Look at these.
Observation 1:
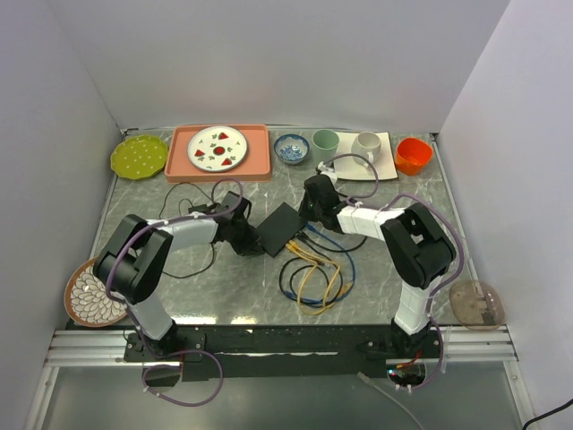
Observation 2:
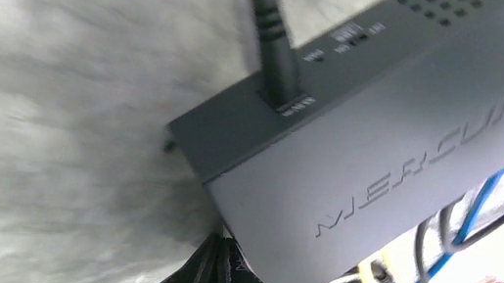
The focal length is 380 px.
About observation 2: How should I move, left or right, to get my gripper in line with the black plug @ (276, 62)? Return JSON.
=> {"value": "right"}
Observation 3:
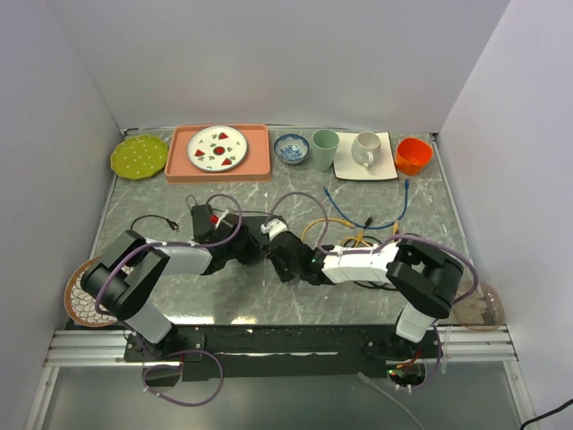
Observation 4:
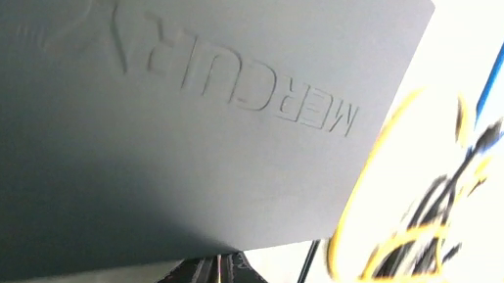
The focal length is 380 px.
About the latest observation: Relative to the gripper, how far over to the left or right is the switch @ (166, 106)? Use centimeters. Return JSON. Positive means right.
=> {"right_cm": -0.9}
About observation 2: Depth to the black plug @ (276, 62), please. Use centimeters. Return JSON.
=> {"value_cm": 8.8}
